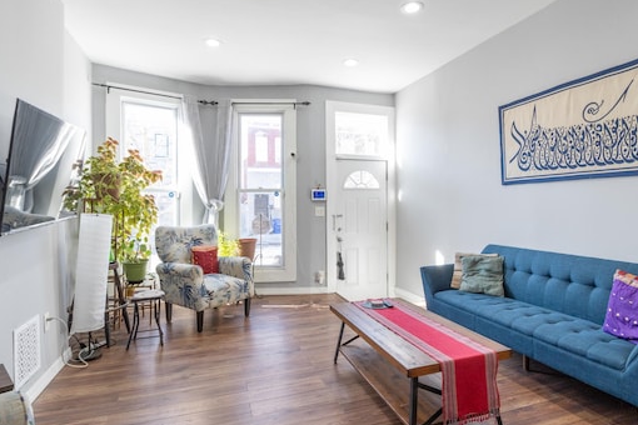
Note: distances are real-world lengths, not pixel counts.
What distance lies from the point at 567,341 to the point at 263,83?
4.33 meters

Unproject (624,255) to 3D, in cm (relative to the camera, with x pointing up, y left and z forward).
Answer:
(-29, -208, 237)

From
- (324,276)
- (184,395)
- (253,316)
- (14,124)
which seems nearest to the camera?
(14,124)

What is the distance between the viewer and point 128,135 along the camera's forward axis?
456 cm

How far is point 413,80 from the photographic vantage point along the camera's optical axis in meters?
4.67

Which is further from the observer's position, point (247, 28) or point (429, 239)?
point (429, 239)

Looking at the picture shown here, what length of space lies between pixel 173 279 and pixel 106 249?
76 cm

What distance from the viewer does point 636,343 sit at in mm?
1920

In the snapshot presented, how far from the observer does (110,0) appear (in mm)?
2994

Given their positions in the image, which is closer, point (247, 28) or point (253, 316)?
point (247, 28)

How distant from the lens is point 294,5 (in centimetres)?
299

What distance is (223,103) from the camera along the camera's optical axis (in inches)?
192

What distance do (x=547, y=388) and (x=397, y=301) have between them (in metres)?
1.15

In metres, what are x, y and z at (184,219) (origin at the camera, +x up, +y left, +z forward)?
(-0.09, 1.70, 4.79)

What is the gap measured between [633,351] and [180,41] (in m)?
4.21

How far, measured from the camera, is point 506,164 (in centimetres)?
331

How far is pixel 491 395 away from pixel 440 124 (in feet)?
10.2

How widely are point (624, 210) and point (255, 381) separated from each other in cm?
278

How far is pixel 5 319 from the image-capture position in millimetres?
2163

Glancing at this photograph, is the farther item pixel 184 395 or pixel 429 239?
pixel 429 239

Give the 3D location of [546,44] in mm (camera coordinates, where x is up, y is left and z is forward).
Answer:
(1367, -1851, 2915)

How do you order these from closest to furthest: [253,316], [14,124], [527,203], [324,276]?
[14,124]
[527,203]
[253,316]
[324,276]

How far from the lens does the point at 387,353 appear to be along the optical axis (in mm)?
1931
